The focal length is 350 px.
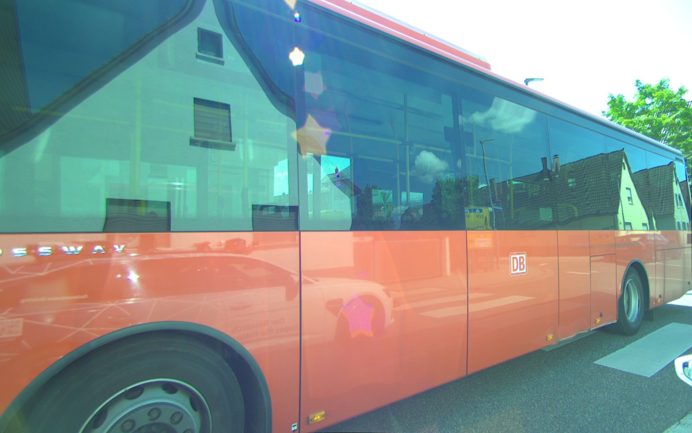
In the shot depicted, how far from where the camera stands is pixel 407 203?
246 centimetres

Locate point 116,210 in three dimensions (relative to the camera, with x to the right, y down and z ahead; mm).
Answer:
(-1032, -36, 1581)

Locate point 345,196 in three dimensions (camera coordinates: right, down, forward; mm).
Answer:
(-24, -145, 2320)

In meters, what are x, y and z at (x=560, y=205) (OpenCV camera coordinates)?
(2.36, -0.15, 3.95)

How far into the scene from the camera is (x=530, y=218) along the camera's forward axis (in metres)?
3.51

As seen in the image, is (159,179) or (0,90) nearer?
(159,179)

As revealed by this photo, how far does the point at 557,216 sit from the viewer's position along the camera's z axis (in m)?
3.93

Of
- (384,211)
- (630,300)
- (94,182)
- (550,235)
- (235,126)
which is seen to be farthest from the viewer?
(630,300)

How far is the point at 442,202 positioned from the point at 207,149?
1775 mm

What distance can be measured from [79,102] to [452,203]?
3.51 meters

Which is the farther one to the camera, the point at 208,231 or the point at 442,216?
the point at 442,216

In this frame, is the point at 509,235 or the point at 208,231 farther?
the point at 509,235

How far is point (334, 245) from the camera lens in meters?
2.22

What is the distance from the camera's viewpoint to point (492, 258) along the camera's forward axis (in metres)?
3.14

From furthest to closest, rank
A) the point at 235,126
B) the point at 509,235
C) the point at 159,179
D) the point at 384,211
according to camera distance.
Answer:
the point at 509,235, the point at 384,211, the point at 235,126, the point at 159,179

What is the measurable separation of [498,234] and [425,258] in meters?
0.97

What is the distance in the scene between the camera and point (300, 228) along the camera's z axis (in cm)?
207

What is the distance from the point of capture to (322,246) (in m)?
2.16

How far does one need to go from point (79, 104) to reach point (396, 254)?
3.22m

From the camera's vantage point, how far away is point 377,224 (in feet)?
7.89

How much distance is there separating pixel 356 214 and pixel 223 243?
87cm

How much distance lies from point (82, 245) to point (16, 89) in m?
2.57

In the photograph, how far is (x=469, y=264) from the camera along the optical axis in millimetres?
2945
